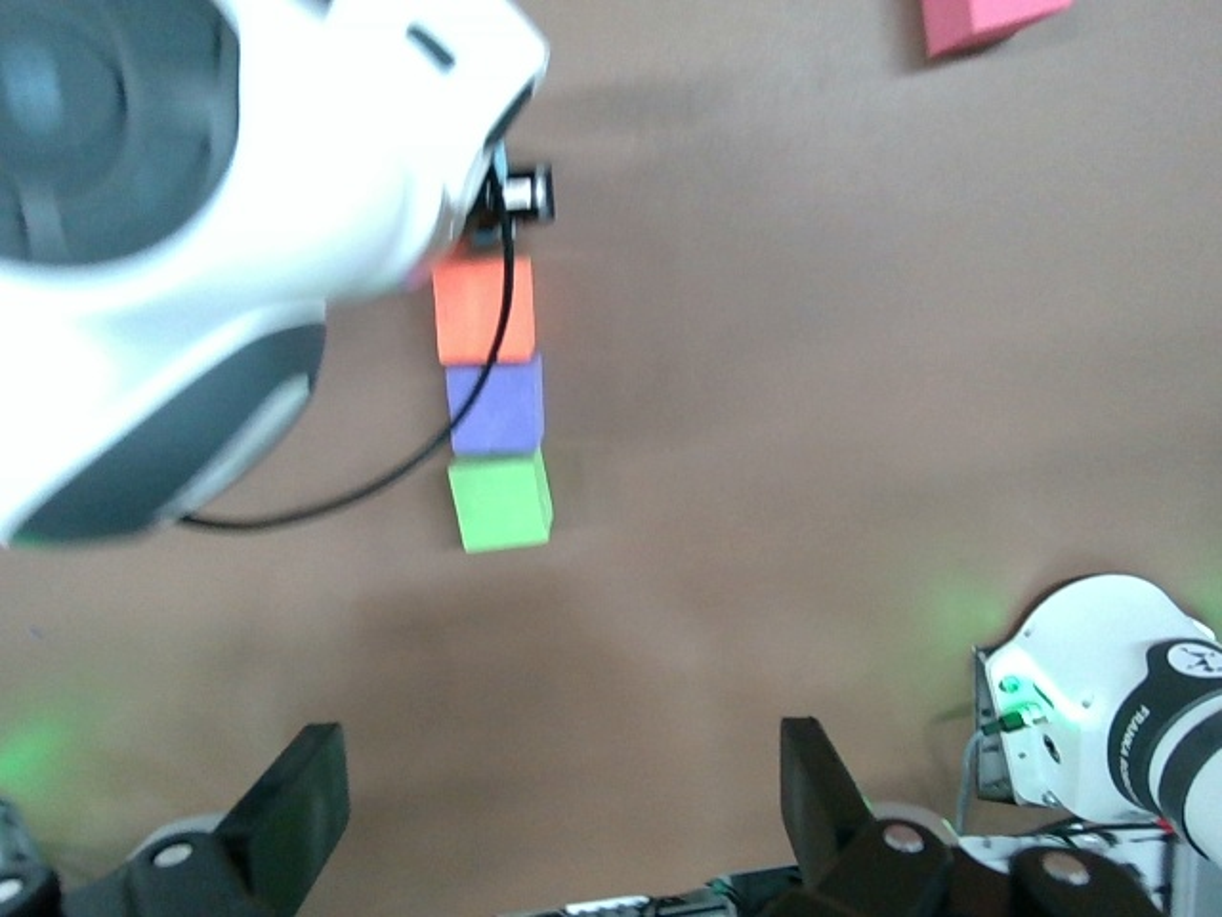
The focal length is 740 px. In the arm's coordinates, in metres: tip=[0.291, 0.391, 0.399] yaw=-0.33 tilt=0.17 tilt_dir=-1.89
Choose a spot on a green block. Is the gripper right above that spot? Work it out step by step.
Green block: at (503, 495)
Going straight down, the gripper lands at: (594, 389)
Offset right in the picture ≈ -0.062 m
Offset up in the picture ≈ -0.059 m
Picture right, in the arm's axes = (cos(yaw), sin(yaw)) = (cos(-0.33), sin(-0.33)) = (0.946, -0.324)
Picture up, in the arm's axes = (-sin(yaw), cos(yaw)) = (0.324, 0.946)
Move = offset right · picture right + offset up · picture up = -0.062 · (0.946, -0.324) + (-0.059) · (0.324, 0.946) = (-0.078, -0.036) m
Target = tip + move = (0.291, 0.391) + (-0.078, -0.036) = (0.213, 0.355) m
Distance to move = √((-0.078)² + (-0.036)²) = 0.086 m
Lined up (within 0.02 m)? 0.086 ≥ 0.02, so no
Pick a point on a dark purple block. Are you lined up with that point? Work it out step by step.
Dark purple block: at (503, 425)
Going straight down, the gripper lands at: (594, 389)
Offset right in the picture ≈ -0.061 m
Offset up in the picture ≈ -0.011 m
Picture right, in the arm's axes = (cos(yaw), sin(yaw)) = (cos(-0.33), sin(-0.33)) = (0.946, -0.324)
Picture up, in the arm's axes = (-sin(yaw), cos(yaw)) = (0.324, 0.946)
Move = offset right · picture right + offset up · picture up = -0.061 · (0.946, -0.324) + (-0.011) · (0.324, 0.946) = (-0.061, 0.009) m
Target = tip + move = (0.291, 0.391) + (-0.061, 0.009) = (0.230, 0.400) m
Distance to move = √((-0.061)² + 0.009²) = 0.062 m
Lined up (within 0.02 m)? 0.062 ≥ 0.02, so no
